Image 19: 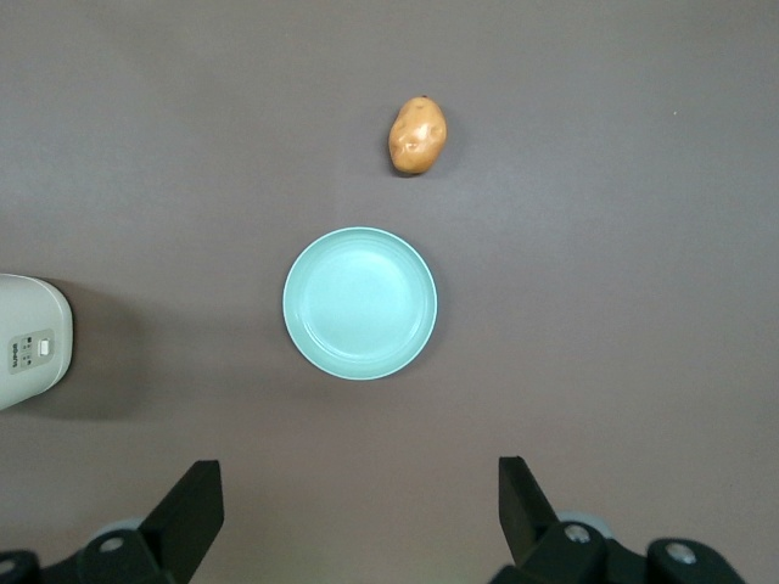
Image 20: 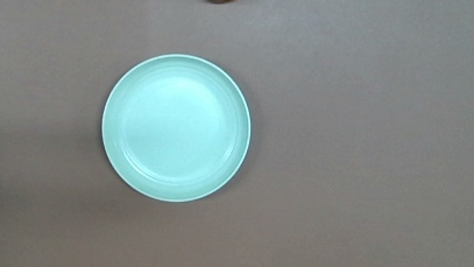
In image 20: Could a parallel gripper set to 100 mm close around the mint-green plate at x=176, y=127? Nope.
